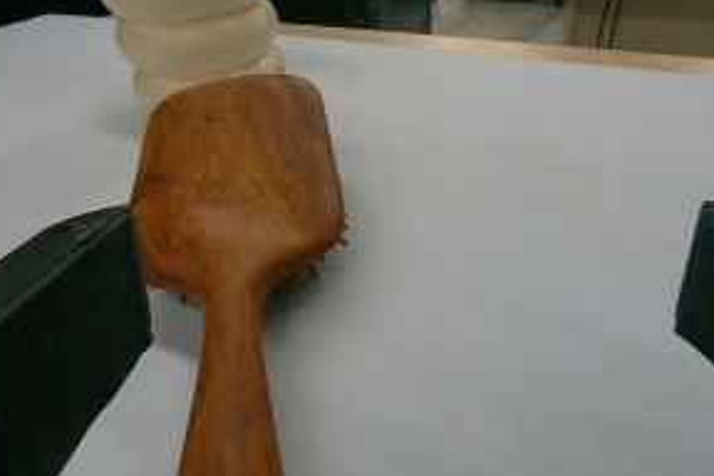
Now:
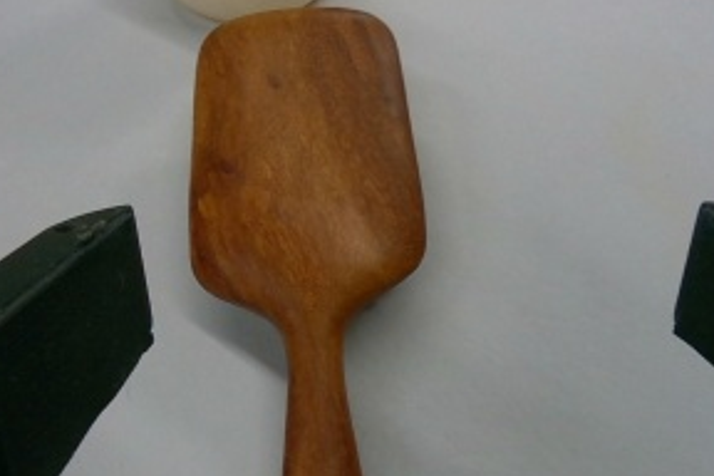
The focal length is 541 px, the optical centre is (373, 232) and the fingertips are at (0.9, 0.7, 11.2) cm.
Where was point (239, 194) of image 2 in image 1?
[170, 194]
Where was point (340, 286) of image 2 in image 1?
[257, 251]
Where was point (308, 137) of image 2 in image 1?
[235, 149]
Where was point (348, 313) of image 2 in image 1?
[264, 275]
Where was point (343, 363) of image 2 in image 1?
[261, 325]
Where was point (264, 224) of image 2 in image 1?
[189, 211]
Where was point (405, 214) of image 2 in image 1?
[321, 197]
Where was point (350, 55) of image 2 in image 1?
[277, 98]
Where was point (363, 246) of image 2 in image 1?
[279, 220]
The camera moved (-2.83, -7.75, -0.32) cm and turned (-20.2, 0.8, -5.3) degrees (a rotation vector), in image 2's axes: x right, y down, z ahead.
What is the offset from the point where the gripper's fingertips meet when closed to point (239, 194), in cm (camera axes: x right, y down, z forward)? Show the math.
Same point in image 1: (170, 194)
Lens distortion: small
With the camera's turn undone = (170, 194) rotated by (20.2, -0.8, 5.3) degrees = (155, -34)
Shift in y = -34 - 194 = -228 px
Pixels from centre = -34 - 232 = -266 px
Depth = (focal length * move down - pixels from centre * move ahead) / shift = (541 * (-7.75) - (-266) * (-0.32)) / (-228) = (-4192.75 - 85.12) / (-228) = -4277.87 / (-228) = 18.8 cm
Right of the camera = (x - centre x) * depth / focal length = (239 - 373) * 18.8 / 541 = -4.7 cm
Down from the camera = (y - centre y) * depth / focal length = (194 - 232) * 18.8 / 541 = -1.3 cm
From the fingertips = (right, down, depth) - fingertips = (-4.7, -1.3, 18.8) - (0.9, 0.7, 11.2) = (-5.6, -2.0, 7.6) cm
Between the fingers? no
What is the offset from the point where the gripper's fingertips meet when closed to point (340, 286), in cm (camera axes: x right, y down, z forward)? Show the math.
Same point in image 1: (257, 251)
Lens distortion: small
With the camera's turn undone = (257, 251) rotated by (20.2, -0.8, 5.3) degrees = (250, 42)
Shift in y = 42 - 286 = -244 px
Pixels from centre = 42 - 232 = -190 px
Depth = (focal length * move down - pixels from centre * move ahead) / shift = (541 * (-7.75) - (-190) * (-0.32)) / (-244) = (-4192.75 - 60.8) / (-244) = -4253.55 / (-244) = 17.4 cm
Right of the camera = (x - centre x) * depth / focal length = (340 - 373) * 17.4 / 541 = -1.1 cm
Down from the camera = (y - centre y) * depth / focal length = (286 - 232) * 17.4 / 541 = 1.7 cm
From the fingertips = (right, down, depth) - fingertips = (-1.1, 1.7, 17.4) - (0.9, 0.7, 11.2) = (-2.0, 1.0, 6.2) cm
Between the fingers? no
